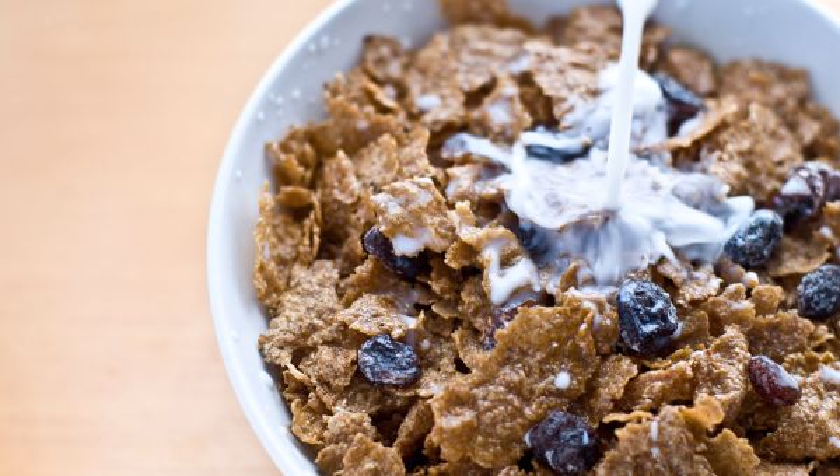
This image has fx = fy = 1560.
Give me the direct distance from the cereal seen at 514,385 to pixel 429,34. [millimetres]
90
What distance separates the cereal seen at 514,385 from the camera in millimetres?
231
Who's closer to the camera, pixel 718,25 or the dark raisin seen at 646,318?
dark raisin seen at 646,318
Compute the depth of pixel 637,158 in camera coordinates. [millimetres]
264
